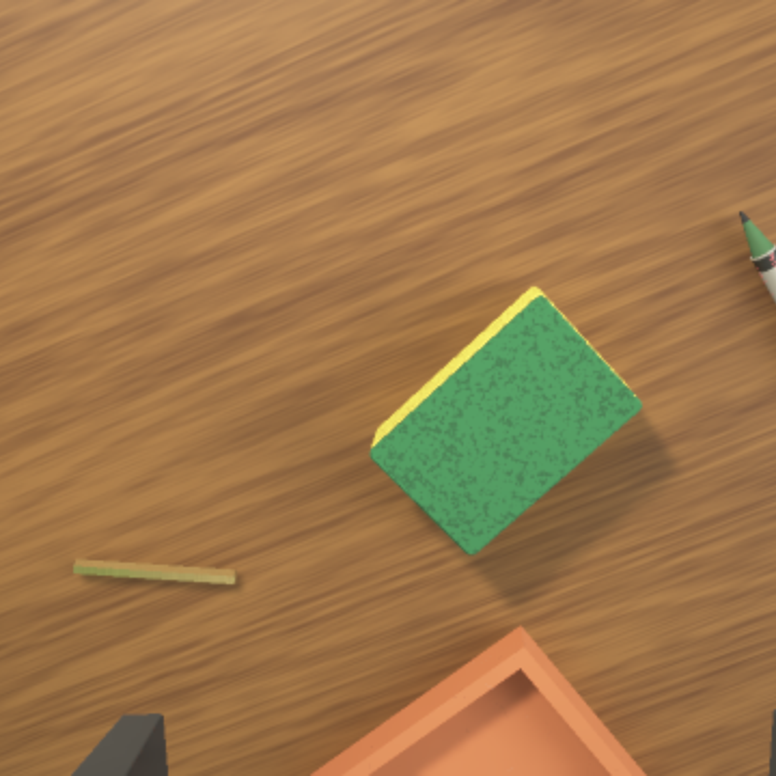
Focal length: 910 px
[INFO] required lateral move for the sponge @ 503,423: Right
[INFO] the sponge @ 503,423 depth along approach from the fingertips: 21.0 cm
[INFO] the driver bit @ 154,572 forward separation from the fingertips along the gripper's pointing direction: 23.7 cm
